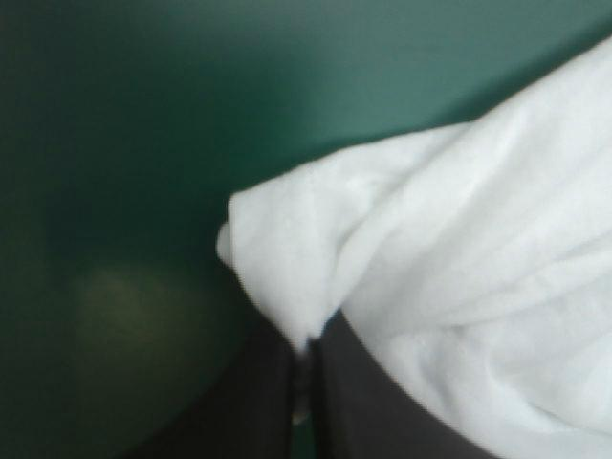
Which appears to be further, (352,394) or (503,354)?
(503,354)

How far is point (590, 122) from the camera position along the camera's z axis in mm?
107

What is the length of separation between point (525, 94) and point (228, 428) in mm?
94

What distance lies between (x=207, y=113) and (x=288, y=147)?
20 mm

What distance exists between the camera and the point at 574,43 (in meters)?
0.11

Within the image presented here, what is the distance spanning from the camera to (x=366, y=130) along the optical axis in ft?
0.38

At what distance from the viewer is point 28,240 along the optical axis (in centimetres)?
11.7

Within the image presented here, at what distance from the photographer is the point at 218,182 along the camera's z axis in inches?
4.56

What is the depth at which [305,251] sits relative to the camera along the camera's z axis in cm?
11.0

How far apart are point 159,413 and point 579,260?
0.390 feet

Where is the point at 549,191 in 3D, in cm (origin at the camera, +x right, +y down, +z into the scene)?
(5.8, -0.3, 11.1)

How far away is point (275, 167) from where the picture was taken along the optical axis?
0.12m

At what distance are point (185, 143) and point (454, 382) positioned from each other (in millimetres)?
91

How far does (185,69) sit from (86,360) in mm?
82

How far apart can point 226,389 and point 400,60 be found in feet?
0.26

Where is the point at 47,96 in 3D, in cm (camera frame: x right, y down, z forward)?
(-5.7, -2.5, 10.7)

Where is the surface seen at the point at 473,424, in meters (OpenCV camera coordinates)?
(0.045, 0.057, 0.125)

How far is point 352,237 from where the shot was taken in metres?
0.11

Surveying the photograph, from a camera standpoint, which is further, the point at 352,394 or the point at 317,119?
the point at 317,119

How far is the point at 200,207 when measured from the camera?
0.12 metres
